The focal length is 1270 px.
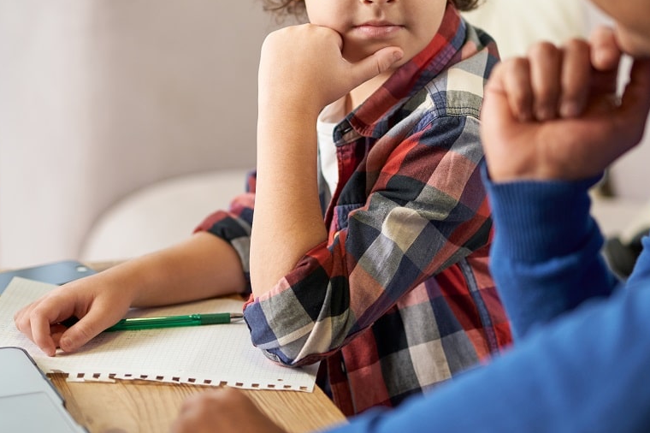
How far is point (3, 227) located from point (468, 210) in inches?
63.0

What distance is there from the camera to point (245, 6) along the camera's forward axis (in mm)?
2356

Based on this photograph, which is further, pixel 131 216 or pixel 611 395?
pixel 131 216

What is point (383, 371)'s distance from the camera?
122 cm

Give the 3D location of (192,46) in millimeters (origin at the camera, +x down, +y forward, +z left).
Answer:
(-314, 2335, 246)

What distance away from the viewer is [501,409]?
2.17 feet

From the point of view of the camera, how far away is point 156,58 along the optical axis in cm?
232

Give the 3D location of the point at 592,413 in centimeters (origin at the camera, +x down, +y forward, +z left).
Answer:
(10, 64, -13)

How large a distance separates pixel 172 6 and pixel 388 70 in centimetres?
116

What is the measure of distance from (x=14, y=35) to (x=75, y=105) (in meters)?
0.25

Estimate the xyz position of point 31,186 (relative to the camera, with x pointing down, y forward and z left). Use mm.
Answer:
(-59, 2449, 562)

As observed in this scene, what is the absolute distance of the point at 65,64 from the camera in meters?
2.33

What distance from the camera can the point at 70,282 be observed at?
1159 millimetres

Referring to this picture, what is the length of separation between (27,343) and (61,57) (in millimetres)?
1334

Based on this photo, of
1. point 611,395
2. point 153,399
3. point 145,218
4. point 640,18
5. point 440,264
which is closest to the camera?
point 611,395

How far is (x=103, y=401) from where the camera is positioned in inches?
38.4

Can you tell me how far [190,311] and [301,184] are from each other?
0.17 m

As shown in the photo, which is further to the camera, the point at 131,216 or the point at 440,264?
the point at 131,216

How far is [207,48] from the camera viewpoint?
92.4 inches

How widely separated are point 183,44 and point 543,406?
177 centimetres

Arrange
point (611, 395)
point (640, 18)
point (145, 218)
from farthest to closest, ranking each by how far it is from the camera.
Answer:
point (145, 218), point (640, 18), point (611, 395)

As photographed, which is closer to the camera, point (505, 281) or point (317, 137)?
point (505, 281)

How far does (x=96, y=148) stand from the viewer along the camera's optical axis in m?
2.31
